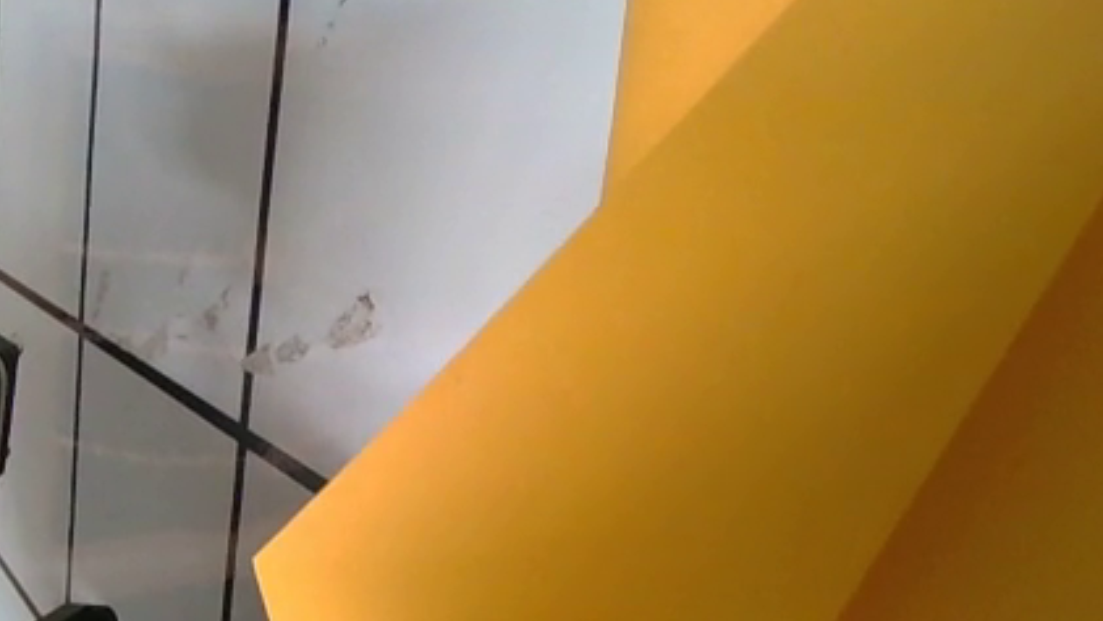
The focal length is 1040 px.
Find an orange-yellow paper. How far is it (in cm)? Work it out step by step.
Location: (593, 559)
Endpoints: (648, 156), (946, 439)
Apparent size = sqrt((946 - 648)^2 + (439 - 156)^2) = 411 px
True size: about 3.3 cm
Distance from the camera = focal length * true size / apparent size = 1040 * 3.3 / 411 = 8.4 cm
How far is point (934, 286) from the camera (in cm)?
7.7
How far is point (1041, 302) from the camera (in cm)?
8.4
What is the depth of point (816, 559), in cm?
8.6
